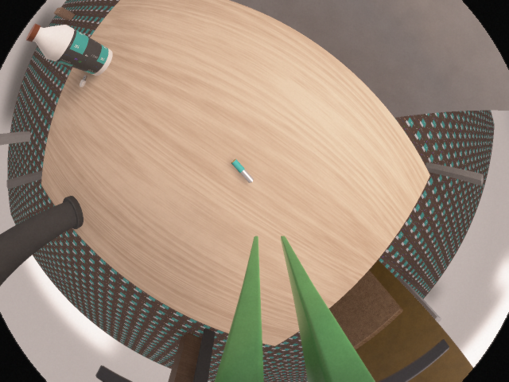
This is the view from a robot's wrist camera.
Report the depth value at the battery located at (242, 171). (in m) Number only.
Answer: 0.272
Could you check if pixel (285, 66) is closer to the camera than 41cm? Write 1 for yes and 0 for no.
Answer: 1
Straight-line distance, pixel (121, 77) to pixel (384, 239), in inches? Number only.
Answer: 26.7
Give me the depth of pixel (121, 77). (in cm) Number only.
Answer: 22.9
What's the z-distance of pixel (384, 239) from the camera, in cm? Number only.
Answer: 32.6
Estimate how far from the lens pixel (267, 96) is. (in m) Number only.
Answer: 0.255
